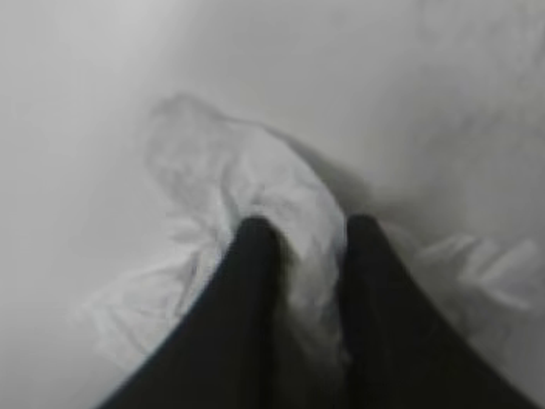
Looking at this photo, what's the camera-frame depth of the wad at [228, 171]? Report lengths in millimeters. ~109 mm.
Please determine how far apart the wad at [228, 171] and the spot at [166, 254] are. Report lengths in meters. ~0.016 m.
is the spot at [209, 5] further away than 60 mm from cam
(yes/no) Yes.
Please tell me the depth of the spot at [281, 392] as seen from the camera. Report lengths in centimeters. ~10.1 cm.
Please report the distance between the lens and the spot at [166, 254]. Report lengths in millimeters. ~115 mm.
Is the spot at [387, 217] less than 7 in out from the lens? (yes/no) Yes.
